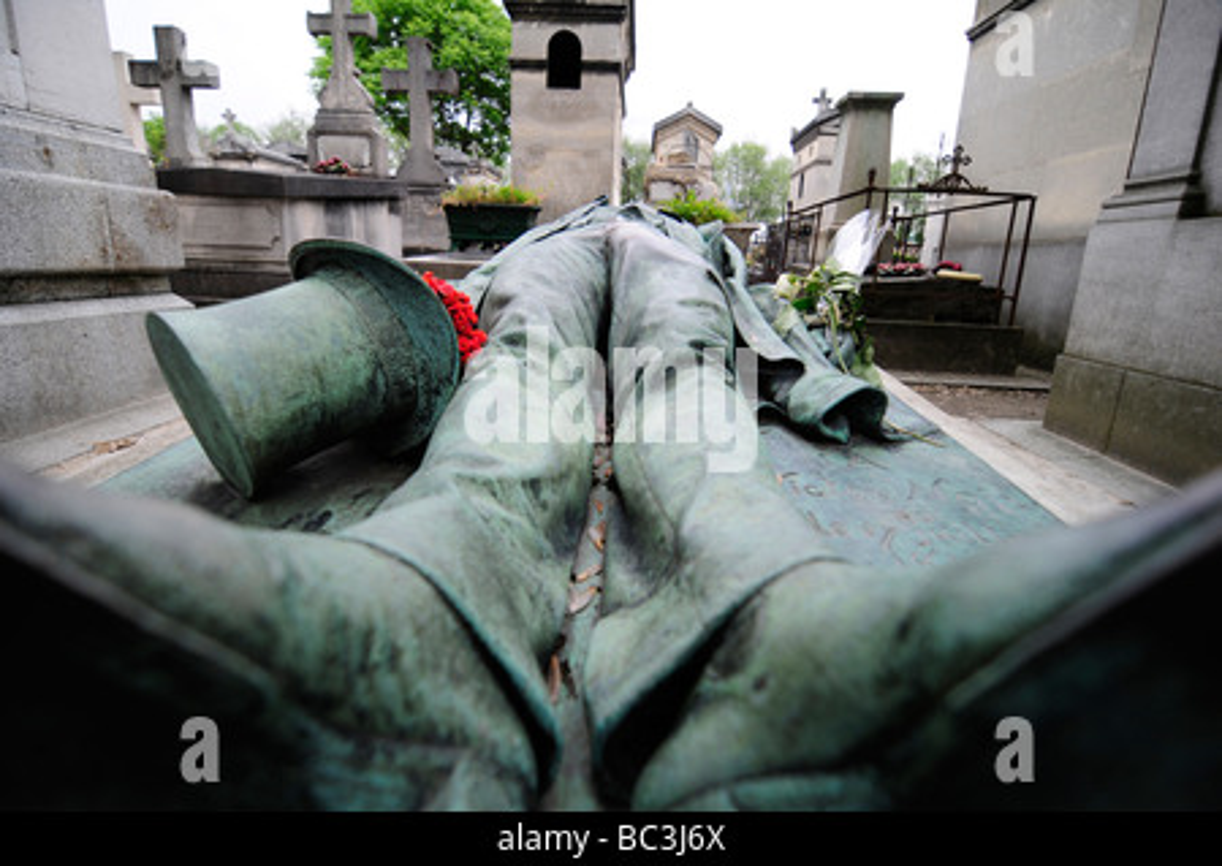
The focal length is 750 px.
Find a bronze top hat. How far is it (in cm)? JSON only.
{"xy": [310, 362], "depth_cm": 46.2}
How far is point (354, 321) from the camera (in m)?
0.49
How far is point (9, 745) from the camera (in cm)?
27.9
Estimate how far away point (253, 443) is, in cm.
44.7
